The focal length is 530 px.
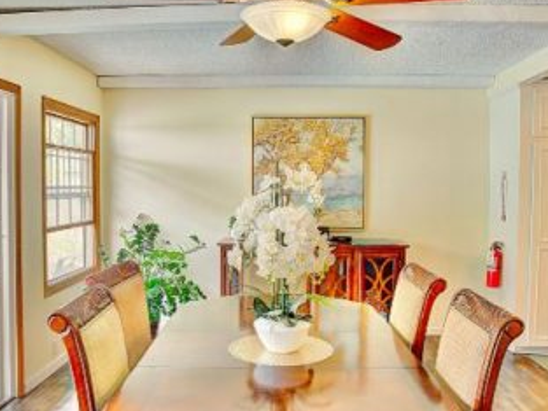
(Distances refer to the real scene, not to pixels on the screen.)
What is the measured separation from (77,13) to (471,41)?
2.52 m

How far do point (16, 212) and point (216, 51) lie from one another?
5.82 ft

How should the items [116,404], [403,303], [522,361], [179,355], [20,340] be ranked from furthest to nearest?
[522,361], [20,340], [403,303], [179,355], [116,404]

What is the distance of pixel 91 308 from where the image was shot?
178 cm

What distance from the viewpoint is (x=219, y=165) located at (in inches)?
193

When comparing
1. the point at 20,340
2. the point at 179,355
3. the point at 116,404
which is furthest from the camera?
the point at 20,340

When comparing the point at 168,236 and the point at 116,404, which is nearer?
the point at 116,404

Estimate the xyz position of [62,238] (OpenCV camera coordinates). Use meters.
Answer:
(-1.68, 0.26, 4.23)

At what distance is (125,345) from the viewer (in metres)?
2.08

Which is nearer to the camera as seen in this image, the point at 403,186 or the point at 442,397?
the point at 442,397

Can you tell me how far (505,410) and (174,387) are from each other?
2.47 metres

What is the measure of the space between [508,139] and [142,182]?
3231mm

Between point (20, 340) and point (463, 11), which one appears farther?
point (20, 340)

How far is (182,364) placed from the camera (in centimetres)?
182

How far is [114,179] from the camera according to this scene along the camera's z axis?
4.94 meters

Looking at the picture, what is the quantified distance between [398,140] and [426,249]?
1.03 metres

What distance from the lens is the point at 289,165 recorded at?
487 cm

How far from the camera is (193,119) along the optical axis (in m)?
4.91

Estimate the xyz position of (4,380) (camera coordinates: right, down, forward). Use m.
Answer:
(-1.69, 1.10, 3.34)

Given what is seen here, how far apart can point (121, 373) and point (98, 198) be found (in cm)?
315

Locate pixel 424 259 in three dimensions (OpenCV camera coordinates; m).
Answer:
(1.38, 0.50, 4.89)

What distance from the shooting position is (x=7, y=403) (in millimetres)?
3313

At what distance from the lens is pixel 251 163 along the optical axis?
16.0ft
